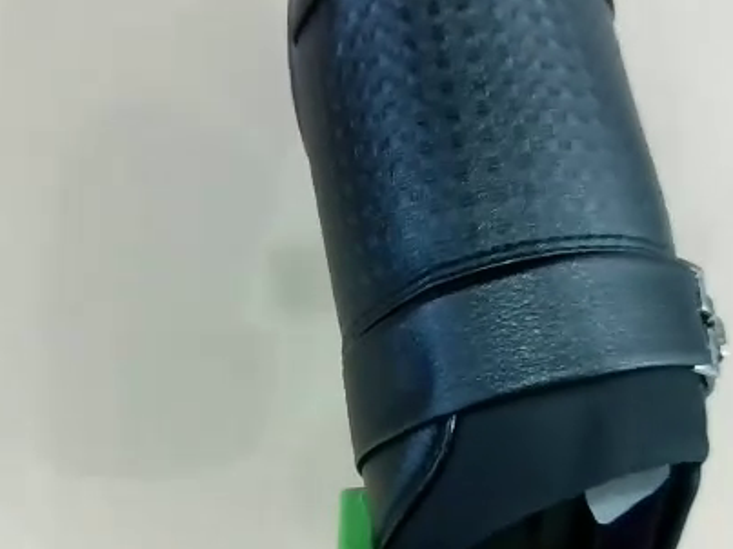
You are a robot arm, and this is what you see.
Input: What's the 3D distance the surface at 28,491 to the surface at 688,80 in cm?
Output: approx. 39.1 centimetres
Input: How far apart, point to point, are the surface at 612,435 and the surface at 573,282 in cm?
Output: approx. 2.3 centimetres
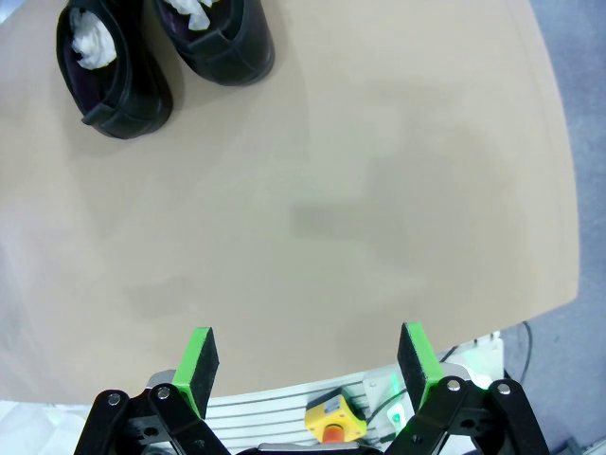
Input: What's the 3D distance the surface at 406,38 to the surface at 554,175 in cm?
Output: approx. 20.9 centimetres
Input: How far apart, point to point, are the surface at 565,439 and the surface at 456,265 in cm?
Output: approx. 236.5 centimetres
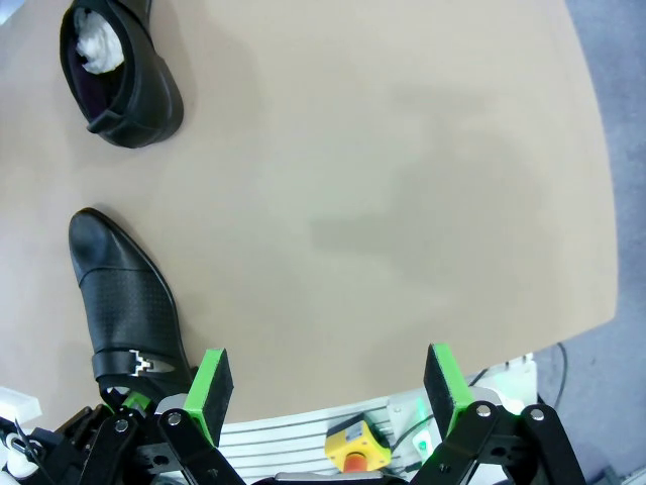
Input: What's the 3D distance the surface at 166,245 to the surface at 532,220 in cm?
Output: approx. 35.3 centimetres
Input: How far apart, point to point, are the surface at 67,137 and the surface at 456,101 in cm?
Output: approx. 39.2 centimetres
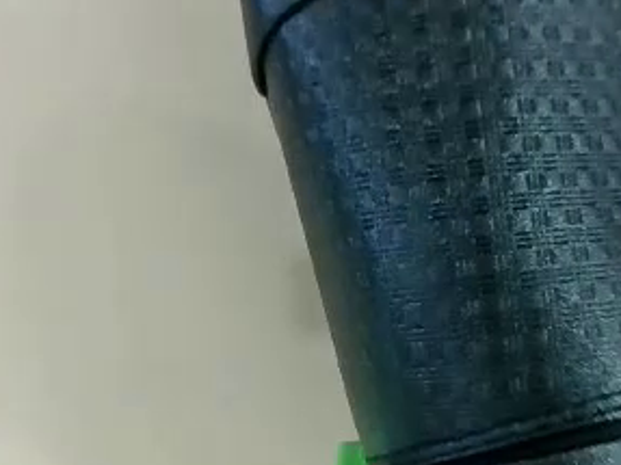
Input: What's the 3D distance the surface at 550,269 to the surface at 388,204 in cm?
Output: approx. 2.1 centimetres
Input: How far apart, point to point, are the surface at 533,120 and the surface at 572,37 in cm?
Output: approx. 1.2 centimetres
